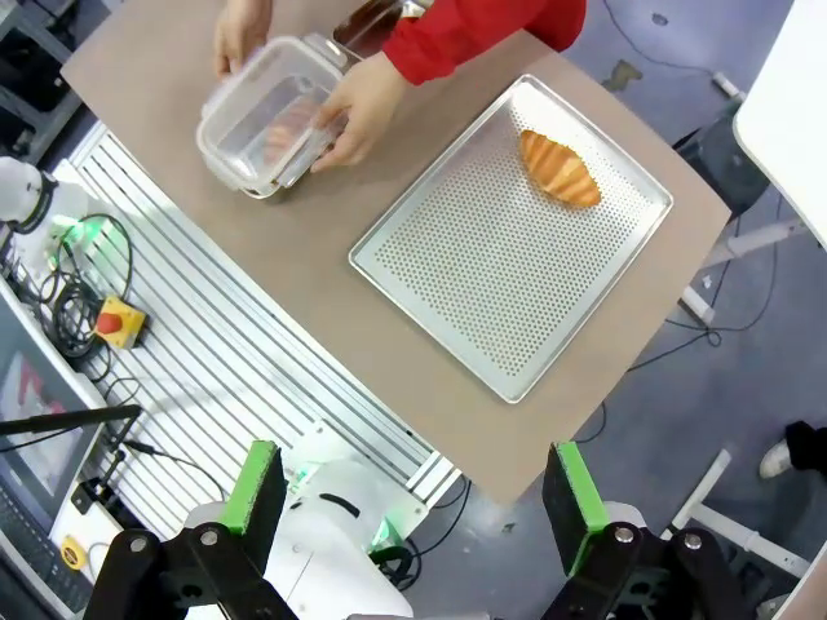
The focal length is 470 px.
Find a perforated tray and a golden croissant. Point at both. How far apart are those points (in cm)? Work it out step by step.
Perforated tray: at (500, 271), depth ≈ 63.6 cm
Golden croissant: at (556, 167), depth ≈ 60.3 cm
Offset in the image plane ≈ 16.3 cm
Depth offset = 63.6 - 60.3 = 3.3 cm
Distance = √(offset in the image plane² + depth offset²) = √(16.3² + 3.3²) = 16.6 cm
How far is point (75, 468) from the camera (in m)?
0.700
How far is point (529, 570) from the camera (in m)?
1.455
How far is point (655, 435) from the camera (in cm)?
148.7
